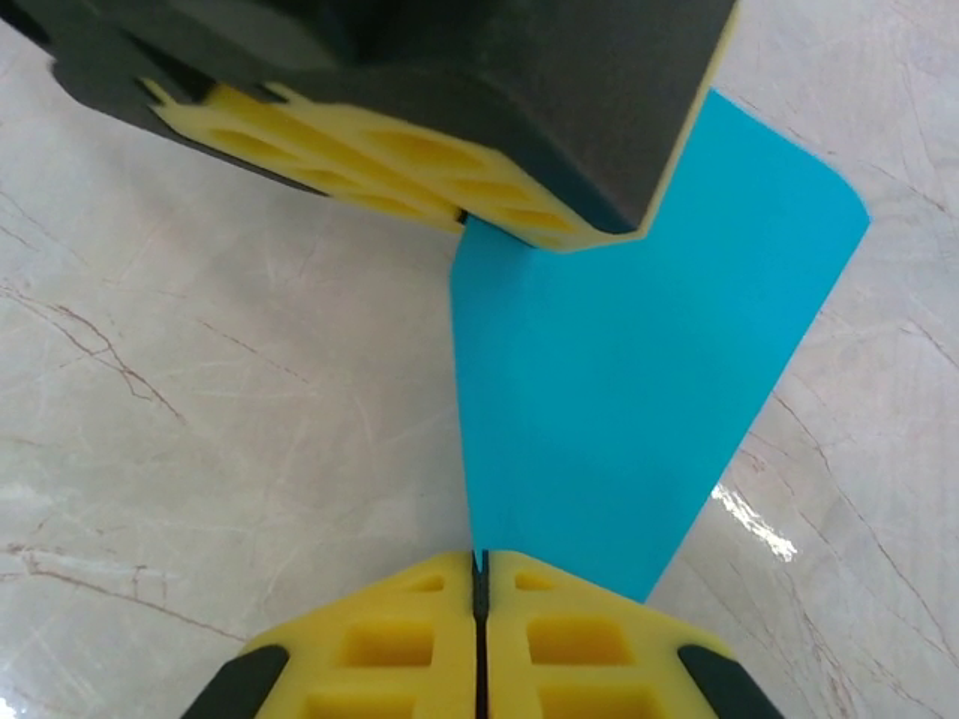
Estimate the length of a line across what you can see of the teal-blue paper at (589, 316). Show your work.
Real size ~ 7.6 cm
Opposite edges: (462, 241), (756, 415)
Size in pixels = sqrt((756 - 462)**2 + (415 - 241)**2) = 342 px
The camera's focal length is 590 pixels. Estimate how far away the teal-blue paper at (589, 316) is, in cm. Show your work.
Distance = focal length * real size / size in pixels = 590 * 7.6 / 342 = 13.1 cm
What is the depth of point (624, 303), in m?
0.132
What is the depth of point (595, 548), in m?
0.112
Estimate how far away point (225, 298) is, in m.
0.117
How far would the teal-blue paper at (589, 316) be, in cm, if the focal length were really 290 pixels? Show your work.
Distance = focal length * real size / size in pixels = 290 * 7.6 / 342 = 6.4 cm
